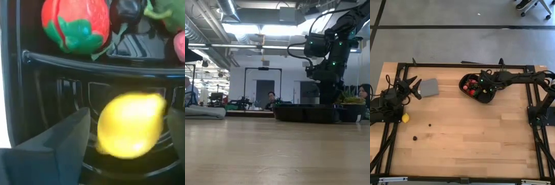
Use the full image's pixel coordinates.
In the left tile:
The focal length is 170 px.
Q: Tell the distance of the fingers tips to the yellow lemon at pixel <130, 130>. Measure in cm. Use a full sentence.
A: The gap from the gripper tips to the yellow lemon at pixel <130, 130> is around 0.6 cm.
